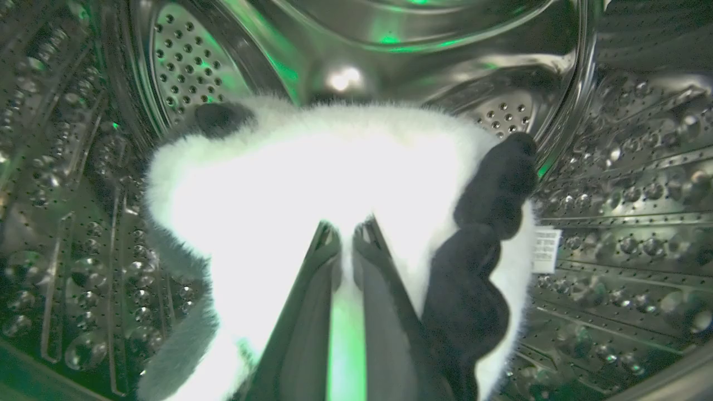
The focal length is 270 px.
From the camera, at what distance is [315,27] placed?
294mm

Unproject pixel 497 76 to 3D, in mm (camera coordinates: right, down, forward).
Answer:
(172, -140, 316)

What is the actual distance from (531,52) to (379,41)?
0.554ft

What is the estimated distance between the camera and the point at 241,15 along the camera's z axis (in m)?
0.286

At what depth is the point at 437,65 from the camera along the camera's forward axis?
31.3 centimetres

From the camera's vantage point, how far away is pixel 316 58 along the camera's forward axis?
0.311 m

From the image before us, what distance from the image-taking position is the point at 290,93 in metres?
0.326

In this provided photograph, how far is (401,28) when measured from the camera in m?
0.291

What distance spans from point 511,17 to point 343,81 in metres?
0.191

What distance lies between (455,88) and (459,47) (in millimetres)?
46

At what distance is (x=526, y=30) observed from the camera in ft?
0.927

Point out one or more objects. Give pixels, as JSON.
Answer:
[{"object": "washing machine", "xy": [613, 166]}, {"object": "plush laundry", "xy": [289, 183]}]

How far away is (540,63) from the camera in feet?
0.959

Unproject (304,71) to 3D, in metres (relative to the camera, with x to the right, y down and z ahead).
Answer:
(-0.056, -0.144, 0.318)
